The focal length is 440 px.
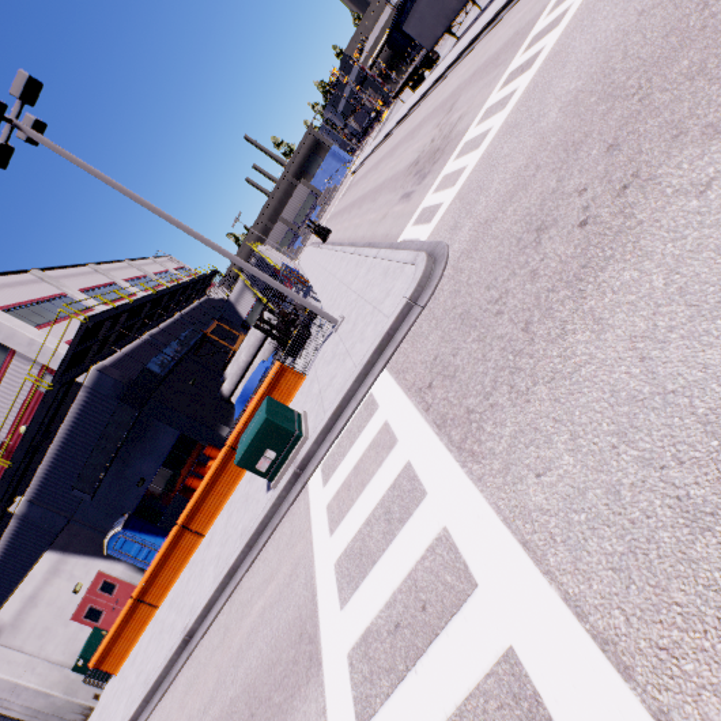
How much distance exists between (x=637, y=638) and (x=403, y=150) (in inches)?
1011

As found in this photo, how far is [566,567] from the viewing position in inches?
124

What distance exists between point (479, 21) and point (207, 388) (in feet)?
80.7

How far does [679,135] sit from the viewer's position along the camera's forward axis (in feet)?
15.3

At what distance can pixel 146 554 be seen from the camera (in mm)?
20957

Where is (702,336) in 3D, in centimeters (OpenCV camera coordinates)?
(241, -17, 324)

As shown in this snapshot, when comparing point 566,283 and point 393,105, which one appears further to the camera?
point 393,105

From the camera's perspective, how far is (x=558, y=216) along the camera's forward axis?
5.89 metres

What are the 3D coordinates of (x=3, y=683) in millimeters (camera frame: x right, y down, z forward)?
(-12543, 11334, 14420)

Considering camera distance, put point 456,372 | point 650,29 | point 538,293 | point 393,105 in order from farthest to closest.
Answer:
point 393,105
point 650,29
point 456,372
point 538,293

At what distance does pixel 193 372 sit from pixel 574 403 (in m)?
26.3

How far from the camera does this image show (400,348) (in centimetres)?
837

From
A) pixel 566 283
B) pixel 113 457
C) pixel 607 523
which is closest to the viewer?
pixel 607 523

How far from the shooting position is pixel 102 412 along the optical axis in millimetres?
20644

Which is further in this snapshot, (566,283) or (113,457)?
(113,457)

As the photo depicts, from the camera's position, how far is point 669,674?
236cm

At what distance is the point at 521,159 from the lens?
26.6ft

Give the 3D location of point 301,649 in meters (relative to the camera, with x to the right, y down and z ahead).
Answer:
(-0.80, 3.81, 5.65)

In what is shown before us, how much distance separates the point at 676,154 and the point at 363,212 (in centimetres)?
2207

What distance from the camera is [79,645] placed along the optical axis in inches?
665

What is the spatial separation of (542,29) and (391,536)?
13382 millimetres

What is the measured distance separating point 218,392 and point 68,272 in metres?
14.5
